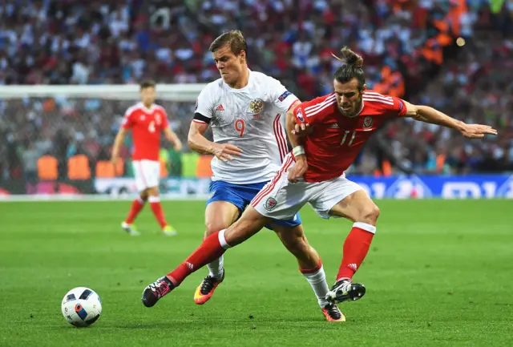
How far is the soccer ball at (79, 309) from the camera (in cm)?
1228.1
